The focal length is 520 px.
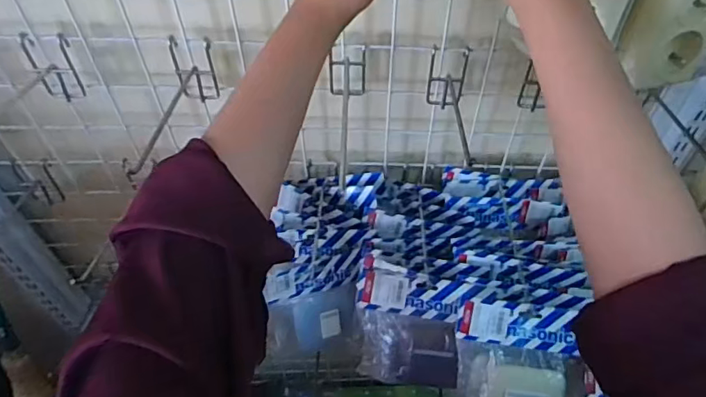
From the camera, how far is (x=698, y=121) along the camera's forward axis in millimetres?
574

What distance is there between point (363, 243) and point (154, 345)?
1.218ft

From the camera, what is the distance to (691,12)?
36.2 cm

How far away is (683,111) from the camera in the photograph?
1.886ft

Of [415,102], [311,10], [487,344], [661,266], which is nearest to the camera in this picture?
[661,266]

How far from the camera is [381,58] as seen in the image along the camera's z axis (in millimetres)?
600

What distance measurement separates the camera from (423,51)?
586 mm

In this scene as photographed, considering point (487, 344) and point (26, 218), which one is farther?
point (26, 218)

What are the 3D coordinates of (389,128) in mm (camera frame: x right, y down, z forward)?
(48, -89, 675)

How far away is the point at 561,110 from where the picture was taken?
0.30m

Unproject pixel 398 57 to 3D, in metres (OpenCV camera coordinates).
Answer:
(0.053, -0.159, 0.596)

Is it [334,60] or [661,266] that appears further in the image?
[334,60]

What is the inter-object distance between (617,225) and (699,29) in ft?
0.64

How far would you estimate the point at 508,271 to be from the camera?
579 millimetres

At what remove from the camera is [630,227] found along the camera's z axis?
0.28m

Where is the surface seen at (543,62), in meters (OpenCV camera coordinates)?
(0.112, -0.080, 0.300)

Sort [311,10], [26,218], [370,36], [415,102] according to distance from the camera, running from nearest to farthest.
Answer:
1. [311,10]
2. [370,36]
3. [415,102]
4. [26,218]

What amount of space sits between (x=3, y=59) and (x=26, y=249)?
349 mm

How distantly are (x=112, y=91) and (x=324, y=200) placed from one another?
0.27 metres

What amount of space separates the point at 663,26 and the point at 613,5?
4.6cm

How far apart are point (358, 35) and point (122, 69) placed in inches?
10.66

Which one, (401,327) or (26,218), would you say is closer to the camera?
(401,327)

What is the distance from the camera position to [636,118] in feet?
0.92
